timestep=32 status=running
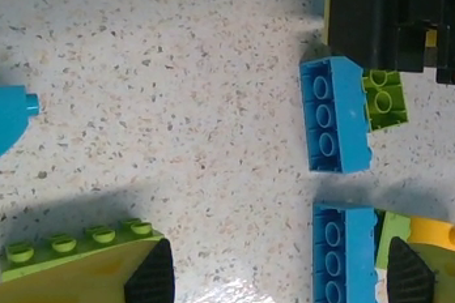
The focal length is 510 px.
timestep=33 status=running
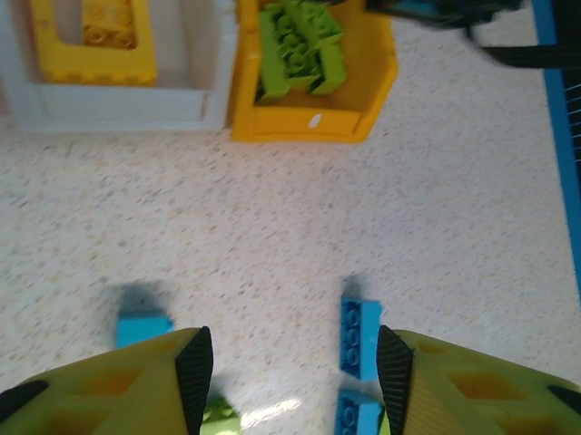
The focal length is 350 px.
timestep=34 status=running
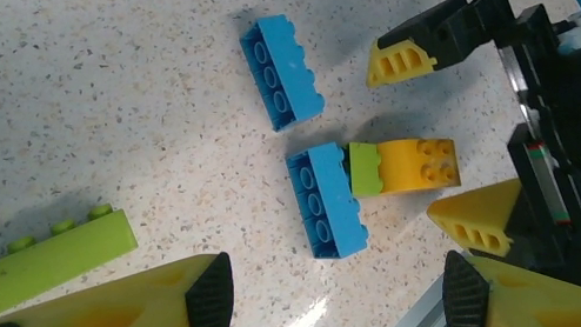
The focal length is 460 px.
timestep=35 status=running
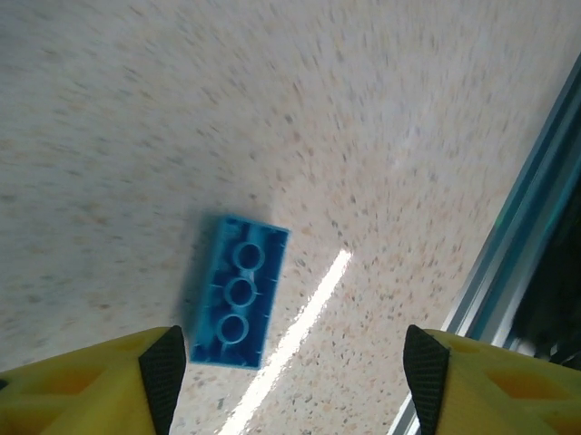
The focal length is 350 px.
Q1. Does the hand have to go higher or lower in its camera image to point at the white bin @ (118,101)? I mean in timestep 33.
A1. up

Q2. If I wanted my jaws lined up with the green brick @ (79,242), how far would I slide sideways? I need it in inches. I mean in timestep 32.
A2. left 3.3

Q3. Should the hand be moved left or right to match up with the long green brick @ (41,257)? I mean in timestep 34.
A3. left

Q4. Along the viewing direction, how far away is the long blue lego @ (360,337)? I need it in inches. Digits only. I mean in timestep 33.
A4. 11.3

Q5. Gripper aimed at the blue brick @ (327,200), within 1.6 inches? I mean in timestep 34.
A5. Nope.

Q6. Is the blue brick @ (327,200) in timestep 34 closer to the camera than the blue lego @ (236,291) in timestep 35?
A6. Nope.

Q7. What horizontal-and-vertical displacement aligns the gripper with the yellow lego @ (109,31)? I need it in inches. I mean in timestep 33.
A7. left 4.8, then up 3.0

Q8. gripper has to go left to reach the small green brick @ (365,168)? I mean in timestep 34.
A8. Nope.

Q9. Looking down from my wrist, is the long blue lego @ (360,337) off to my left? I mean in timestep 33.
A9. Nope.

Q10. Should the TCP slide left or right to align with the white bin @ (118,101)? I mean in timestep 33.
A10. left

